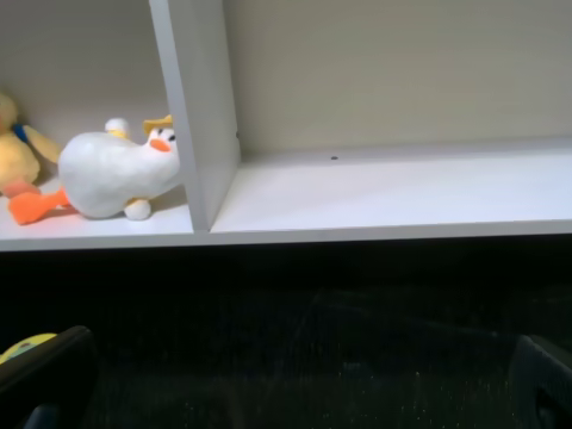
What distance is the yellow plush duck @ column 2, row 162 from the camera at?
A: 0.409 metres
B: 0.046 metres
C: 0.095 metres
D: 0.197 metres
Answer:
A
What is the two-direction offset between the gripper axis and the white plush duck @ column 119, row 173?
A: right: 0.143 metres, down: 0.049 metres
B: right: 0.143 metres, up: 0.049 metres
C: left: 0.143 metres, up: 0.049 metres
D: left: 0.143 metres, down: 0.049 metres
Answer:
D
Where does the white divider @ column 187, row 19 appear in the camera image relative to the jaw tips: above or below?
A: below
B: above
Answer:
B
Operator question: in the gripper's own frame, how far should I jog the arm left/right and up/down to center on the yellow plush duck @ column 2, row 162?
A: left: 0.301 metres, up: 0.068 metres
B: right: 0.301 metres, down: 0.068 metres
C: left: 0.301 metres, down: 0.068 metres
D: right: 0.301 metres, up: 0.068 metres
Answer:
C
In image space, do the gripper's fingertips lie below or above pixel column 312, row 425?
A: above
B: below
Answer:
A
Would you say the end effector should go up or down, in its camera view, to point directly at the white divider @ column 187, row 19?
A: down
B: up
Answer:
B
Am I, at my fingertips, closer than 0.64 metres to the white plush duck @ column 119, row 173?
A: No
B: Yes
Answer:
B
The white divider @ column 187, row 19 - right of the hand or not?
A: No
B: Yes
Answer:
A
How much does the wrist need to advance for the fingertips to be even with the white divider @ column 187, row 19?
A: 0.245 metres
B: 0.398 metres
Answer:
A
